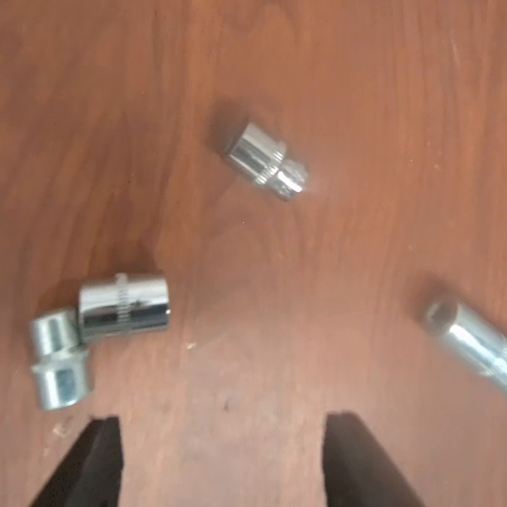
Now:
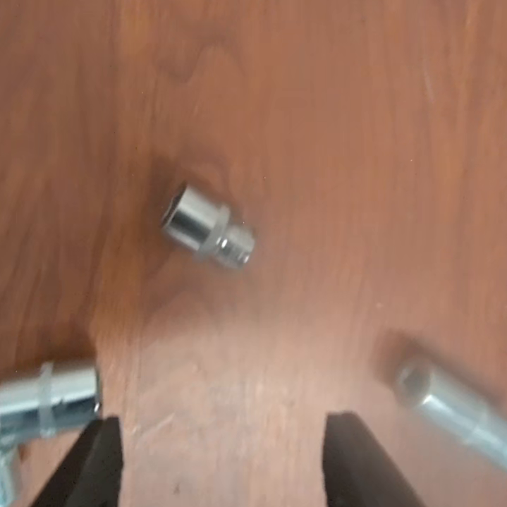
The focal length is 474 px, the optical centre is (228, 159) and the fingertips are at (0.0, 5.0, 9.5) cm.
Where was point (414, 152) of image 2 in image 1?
[442, 111]
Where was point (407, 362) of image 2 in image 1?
[436, 299]
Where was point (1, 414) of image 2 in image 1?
[84, 311]
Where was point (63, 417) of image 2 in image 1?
[137, 320]
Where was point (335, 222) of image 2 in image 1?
[372, 168]
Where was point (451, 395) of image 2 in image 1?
[475, 328]
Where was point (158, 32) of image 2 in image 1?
out of view
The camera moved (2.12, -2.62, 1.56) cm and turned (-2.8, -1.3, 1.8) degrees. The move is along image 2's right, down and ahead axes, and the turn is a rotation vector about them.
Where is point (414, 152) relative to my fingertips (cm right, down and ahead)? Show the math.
Same point in image 1: (442, 111)
Lens distortion: small
With the camera's turn undone = (442, 111) rotated by (2.8, 1.3, -1.8) degrees = (455, 80)
Shift in y = 80 - 152 = -72 px
Pixels from centre = 80 - 159 = -79 px
Depth = (focal length * move down - pixels from centre * move ahead) / shift = (474 * (-2.62) - (-79) * 1.56) / (-72) = (-1241.88 - (-123.24)) / (-72) = -1118.64 / (-72) = 15.5 cm
Right of the camera = (x - centre x) * depth / focal length = (414 - 228) * 15.5 / 474 = 6.1 cm
Down from the camera = (y - centre y) * depth / focal length = (152 - 159) * 15.5 / 474 = -0.2 cm
From the fingertips = (right, down, depth) - fingertips = (6.1, -0.2, 15.5) - (0.0, 5.0, 9.5) = (6.1, -5.2, 6.0) cm
Between the fingers? no
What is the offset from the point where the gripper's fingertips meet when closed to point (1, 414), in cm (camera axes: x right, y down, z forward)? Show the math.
Same point in image 1: (84, 311)
Lens distortion: small
With the camera's turn undone = (84, 311) rotated by (2.8, 1.3, -1.8) degrees = (102, 289)
Shift in y = 289 - 414 = -125 px
Pixels from centre = 289 - 159 = 130 px
Depth = (focal length * move down - pixels from centre * move ahead) / shift = (474 * (-2.62) - 130 * 1.56) / (-125) = (-1241.88 - 202.8) / (-125) = -1444.68 / (-125) = 11.6 cm
Right of the camera: about -5.5 cm
Down from the camera: about 5.9 cm
From the fingertips = (right, down, depth) - fingertips = (-5.5, 5.9, 11.6) - (0.0, 5.0, 9.5) = (-5.5, 0.9, 2.1) cm
Between the fingers? no
